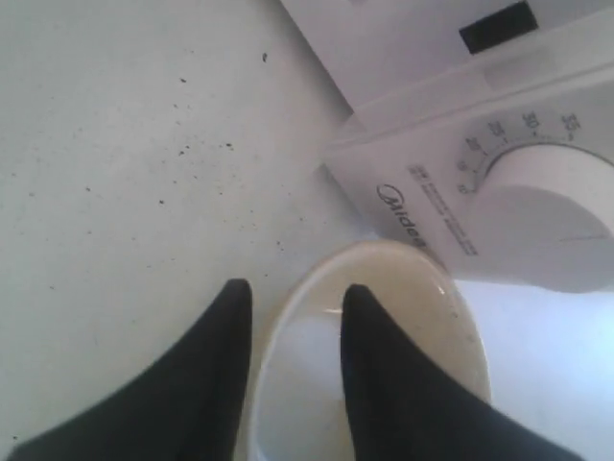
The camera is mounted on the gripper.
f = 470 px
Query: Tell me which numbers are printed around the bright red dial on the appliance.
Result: The dial is white rather than red, and the numbers around it include 30 and 35.
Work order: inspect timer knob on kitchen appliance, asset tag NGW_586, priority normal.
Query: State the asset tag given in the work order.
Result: NGW_586
Query: Distance from camera to the bowl located at (297, 376): does it exceed 10 centimeters? (Y/N)
Result: Y
Query: depth check: the Midea logo located at (404, 220) beyond the spot at (480, 234)? (Y/N)
Result: Y
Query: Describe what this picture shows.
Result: Two dark gripper fingers reach over a pale round dish that sits beside a white Midea appliance with a dial, on a light speckled surface.
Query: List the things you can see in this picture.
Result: A white appliance with a dial, a pale round dish, two dark gripper fingers and a light speckled surface are in view.
